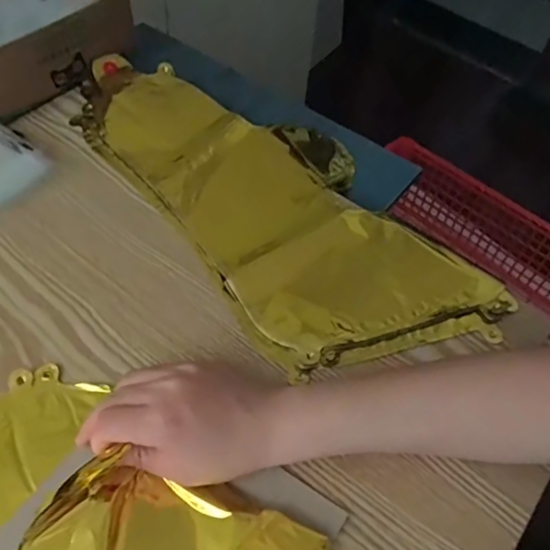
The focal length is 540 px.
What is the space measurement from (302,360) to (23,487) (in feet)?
0.646

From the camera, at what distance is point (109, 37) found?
0.563 metres

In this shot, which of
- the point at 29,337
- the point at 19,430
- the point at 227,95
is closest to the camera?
the point at 19,430

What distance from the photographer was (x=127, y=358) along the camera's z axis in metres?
0.386

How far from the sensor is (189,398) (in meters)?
0.314

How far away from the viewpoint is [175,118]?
21.07 inches

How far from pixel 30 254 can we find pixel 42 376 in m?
0.116

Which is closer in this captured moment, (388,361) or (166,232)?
(388,361)

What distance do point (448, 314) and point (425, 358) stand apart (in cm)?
4.7

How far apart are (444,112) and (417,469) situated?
1270 millimetres

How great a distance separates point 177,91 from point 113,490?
0.397m

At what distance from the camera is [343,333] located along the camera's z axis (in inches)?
15.78

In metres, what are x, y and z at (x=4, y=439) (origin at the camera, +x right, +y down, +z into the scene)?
(-0.174, 0.105, 0.344)

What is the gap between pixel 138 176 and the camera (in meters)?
0.493

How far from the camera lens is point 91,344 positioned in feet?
1.281

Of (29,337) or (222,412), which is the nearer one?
(222,412)

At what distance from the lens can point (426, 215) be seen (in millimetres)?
1024

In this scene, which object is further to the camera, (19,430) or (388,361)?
(388,361)

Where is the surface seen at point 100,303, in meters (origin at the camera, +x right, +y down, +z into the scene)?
(-0.134, 0.022, 0.413)

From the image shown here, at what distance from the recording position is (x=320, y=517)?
1.071 feet

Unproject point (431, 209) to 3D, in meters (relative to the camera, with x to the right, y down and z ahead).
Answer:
(0.295, -0.124, 1.012)

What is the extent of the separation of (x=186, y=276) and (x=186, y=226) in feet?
0.176

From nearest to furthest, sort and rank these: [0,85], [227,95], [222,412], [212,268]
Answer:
[222,412], [212,268], [0,85], [227,95]
